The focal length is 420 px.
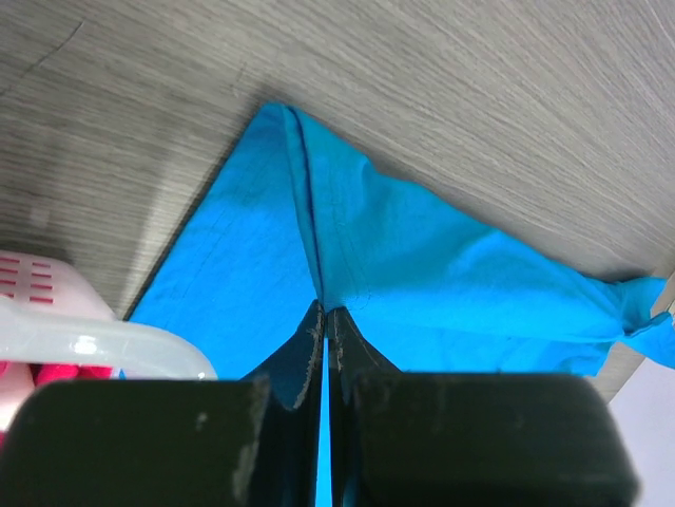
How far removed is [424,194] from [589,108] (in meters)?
0.17

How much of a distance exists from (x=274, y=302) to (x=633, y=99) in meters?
0.33

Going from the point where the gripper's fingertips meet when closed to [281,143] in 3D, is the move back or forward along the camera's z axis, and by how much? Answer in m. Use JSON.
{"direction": "forward", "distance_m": 0.060}

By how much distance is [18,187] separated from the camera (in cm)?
16.8

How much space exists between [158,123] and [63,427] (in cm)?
17.6

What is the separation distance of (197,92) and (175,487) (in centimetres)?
18.5

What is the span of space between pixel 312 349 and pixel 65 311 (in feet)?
0.29

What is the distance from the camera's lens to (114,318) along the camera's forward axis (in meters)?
0.15

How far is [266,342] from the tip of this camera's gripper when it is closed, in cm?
13.9

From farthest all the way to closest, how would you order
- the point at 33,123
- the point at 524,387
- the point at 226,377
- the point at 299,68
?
the point at 226,377, the point at 299,68, the point at 33,123, the point at 524,387

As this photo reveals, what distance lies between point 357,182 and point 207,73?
0.288 ft

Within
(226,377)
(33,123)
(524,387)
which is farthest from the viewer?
(226,377)

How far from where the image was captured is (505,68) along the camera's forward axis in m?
0.26

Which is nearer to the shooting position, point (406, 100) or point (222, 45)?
point (222, 45)

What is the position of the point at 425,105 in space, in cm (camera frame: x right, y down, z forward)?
(5.1, -8.9, 24.3)

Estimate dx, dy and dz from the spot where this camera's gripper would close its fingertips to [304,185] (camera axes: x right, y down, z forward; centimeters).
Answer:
(-1.3, -5.2, 4.7)

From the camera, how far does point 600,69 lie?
30.1cm

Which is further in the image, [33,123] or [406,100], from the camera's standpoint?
[406,100]

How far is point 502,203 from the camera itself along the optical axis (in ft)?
1.05

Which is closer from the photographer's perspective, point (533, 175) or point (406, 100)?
point (406, 100)

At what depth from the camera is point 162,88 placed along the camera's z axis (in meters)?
0.17

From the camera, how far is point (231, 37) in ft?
0.58

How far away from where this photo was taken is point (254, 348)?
272 mm

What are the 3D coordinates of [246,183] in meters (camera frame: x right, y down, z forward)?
(-0.047, -0.037, 0.211)

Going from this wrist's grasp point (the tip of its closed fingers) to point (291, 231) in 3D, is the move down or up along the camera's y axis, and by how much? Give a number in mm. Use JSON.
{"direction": "up", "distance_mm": 32}

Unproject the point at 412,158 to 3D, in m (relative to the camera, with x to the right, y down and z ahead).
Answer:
(0.046, -0.060, 0.258)

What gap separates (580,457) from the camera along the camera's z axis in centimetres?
3.0
